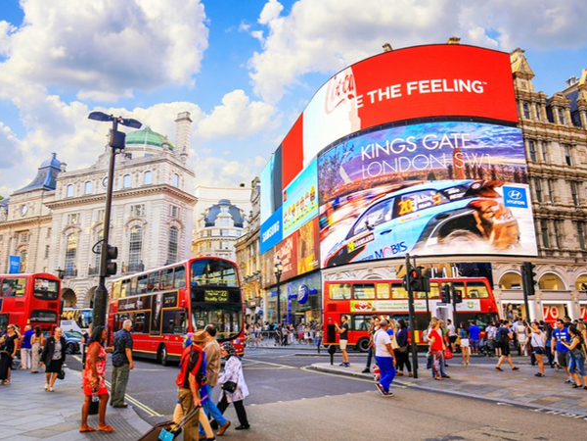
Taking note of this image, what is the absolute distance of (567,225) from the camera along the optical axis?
121 ft

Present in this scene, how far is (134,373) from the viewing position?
15.4 metres

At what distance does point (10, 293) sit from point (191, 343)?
20.9 m

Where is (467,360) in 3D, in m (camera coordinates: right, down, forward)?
(7.01, 5.63, 18.00)

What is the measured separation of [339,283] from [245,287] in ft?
154

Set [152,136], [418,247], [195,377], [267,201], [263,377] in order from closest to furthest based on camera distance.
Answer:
[195,377] → [263,377] → [418,247] → [267,201] → [152,136]

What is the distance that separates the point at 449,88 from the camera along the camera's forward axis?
35.3 meters

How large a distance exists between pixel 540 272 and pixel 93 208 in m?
55.5

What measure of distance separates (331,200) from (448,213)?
10.3 meters

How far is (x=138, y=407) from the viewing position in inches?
365

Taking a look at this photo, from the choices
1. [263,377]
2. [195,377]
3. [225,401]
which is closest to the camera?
[195,377]

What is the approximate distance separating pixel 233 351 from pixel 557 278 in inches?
1423

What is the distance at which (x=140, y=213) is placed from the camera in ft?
200

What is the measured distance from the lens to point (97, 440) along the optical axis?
255 inches

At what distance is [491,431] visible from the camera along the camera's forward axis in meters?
6.95

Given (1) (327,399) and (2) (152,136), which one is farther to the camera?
(2) (152,136)

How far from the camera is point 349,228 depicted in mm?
36901

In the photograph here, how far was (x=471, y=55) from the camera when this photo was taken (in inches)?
1426

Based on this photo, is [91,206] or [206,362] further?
[91,206]

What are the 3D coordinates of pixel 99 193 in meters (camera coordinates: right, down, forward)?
(-27.13, -3.76, 63.15)

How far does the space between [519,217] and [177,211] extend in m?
44.4

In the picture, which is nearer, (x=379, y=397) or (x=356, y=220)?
(x=379, y=397)

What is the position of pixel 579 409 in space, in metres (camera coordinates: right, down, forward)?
(5.54, 3.65, 8.60)
